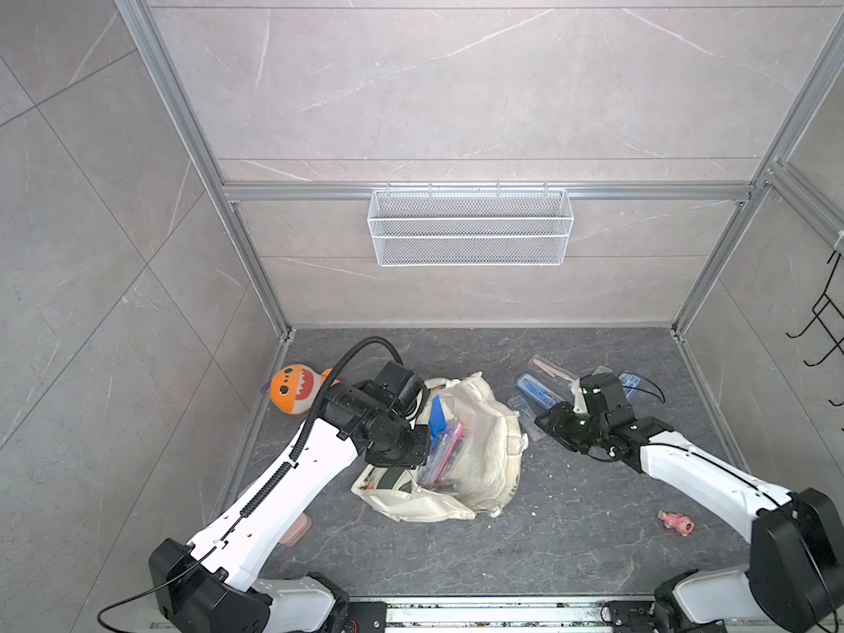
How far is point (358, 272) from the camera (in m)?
1.120
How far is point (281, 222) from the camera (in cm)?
100.9
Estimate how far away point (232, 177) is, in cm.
92.1
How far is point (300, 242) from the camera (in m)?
1.053
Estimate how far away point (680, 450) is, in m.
0.572
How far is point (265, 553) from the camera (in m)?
0.429
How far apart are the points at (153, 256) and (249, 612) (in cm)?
65.4
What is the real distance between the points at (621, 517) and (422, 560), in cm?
42.3
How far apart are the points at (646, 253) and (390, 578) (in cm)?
97.8
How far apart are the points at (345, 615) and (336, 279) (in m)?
0.820
